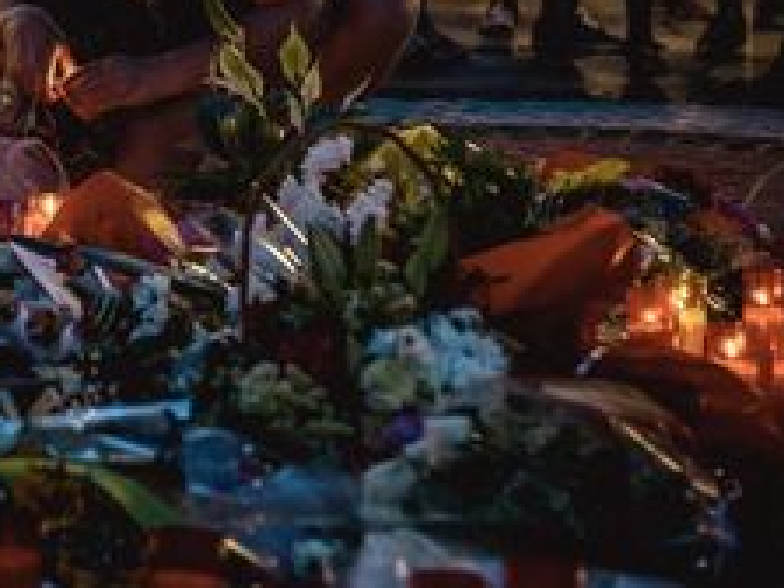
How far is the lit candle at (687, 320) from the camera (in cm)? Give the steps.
Opposite edges: (687, 286), (692, 352)
Physical size ≈ 10.7 cm
Size in the image = √((692 - 687)² + (352 - 286)²) = 66 px
Focal length ≈ 2830 px
Distance = focal length · physical size / size in the image = 2830 · 10.7 / 66 = 458.8 cm
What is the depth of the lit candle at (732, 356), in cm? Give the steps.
Opposite edges: (741, 324), (742, 379)
Physical size ≈ 8.7 cm
Size in the image = √((742 - 741)² + (379 - 324)²) = 55 px
Distance = focal length · physical size / size in the image = 2830 · 8.7 / 55 = 447.7 cm
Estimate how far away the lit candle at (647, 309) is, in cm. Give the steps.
Opposite edges: (650, 282), (650, 335)
Physical size ≈ 8.5 cm
Size in the image = 335 - 282 = 53 px
Distance = focal length · physical size / size in the image = 2830 · 8.5 / 53 = 453.9 cm
